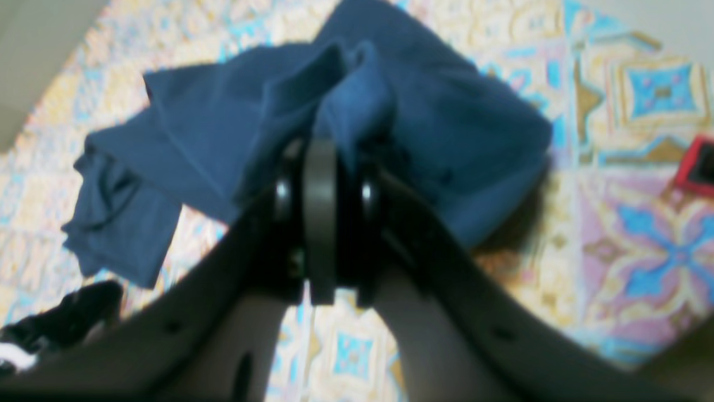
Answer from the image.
### How far from the camera would you say the spot at pixel (x=178, y=44) is? In millimetres, please.
About 485 millimetres from the camera.

### What is the depth value of the spot at pixel (x=670, y=75)? In millimetres, please.
Somewhere near 222 millimetres.

### Is the spot at pixel (x=312, y=372) more than 460 millimetres from where the picture was taken?
No.

### quick q: the spot at pixel (x=24, y=91) farther from cam than the spot at pixel (x=686, y=238)?
Yes.

### the spot at pixel (x=510, y=129) or the spot at pixel (x=577, y=378) nearer to camera
Closer: the spot at pixel (x=577, y=378)

### Can you estimate how far the spot at pixel (x=24, y=91) is from the spot at pixel (x=510, y=129)? In millimetres, please.
Roughly 822 millimetres in a straight line.

### How far is the spot at pixel (x=178, y=44) away from the spot at pixel (x=312, y=372)? In millimetres, please.
About 436 millimetres apart.

### distance from the spot at pixel (x=686, y=238) to the spot at pixel (x=670, y=75)? In millimetres, please.
Around 92 millimetres, point to point.

